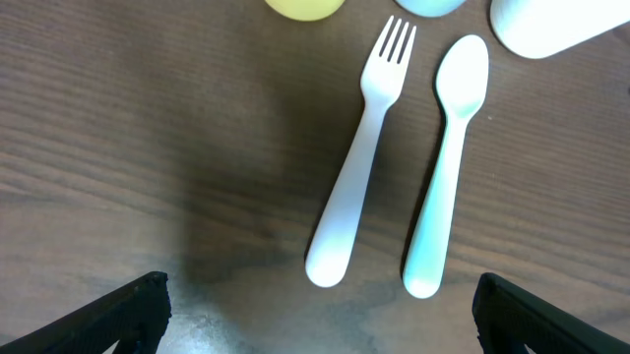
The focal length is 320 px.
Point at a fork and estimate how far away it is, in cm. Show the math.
Position in the image: (384, 70)
Opposite edges: (319, 285), (400, 20)
Apparent size = √((400 − 319)² + (285 − 20)²) = 277 px
Real size ≈ 16.7 cm
Depth = focal length × real size / apparent size = 320 × 16.7 / 277 = 19.3 cm
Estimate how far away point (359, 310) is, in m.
0.174
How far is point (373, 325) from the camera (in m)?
0.174
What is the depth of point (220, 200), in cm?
17.1
